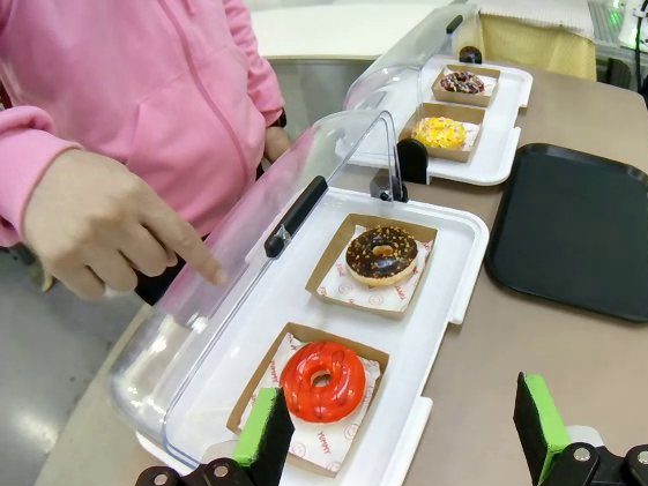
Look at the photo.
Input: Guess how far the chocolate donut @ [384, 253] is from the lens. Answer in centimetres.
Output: 53.6 centimetres
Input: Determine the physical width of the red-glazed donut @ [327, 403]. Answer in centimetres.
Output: 9.0 centimetres
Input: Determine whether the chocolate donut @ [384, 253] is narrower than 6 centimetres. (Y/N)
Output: N
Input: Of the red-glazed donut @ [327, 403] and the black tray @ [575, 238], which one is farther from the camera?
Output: The black tray
